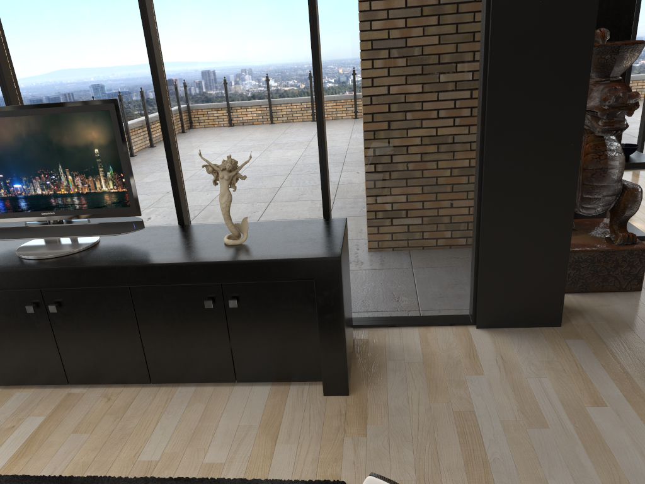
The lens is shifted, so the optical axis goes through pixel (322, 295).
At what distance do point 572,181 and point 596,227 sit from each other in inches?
46.3

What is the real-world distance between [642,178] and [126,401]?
238 inches

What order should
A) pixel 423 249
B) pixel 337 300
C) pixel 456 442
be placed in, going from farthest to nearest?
1. pixel 423 249
2. pixel 337 300
3. pixel 456 442

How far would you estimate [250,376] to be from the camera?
2.88m

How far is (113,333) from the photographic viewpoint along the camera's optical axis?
2.85 m

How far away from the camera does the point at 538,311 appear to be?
3.24 m

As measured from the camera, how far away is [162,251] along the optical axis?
8.96 ft

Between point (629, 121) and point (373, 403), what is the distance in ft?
18.8

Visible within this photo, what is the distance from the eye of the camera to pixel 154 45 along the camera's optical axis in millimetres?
2894

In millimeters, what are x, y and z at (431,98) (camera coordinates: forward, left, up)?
(2916, -573, 1031)

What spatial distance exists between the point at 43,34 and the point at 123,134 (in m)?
0.87

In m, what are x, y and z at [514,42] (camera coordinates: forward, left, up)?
(2.69, -0.93, 1.22)

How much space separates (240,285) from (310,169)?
0.86 meters

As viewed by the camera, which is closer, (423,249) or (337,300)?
(337,300)

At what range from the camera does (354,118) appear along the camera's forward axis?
2991 millimetres

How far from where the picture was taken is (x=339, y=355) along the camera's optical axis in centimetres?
269

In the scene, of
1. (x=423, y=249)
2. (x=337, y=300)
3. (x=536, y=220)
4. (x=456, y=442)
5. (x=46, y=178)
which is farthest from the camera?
(x=423, y=249)

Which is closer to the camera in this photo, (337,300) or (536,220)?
(337,300)

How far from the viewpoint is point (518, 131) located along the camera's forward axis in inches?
112

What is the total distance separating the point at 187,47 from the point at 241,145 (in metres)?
0.56

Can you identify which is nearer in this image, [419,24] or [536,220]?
[419,24]

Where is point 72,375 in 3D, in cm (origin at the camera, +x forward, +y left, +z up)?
(298, 134, -43)

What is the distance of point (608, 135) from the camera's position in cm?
339
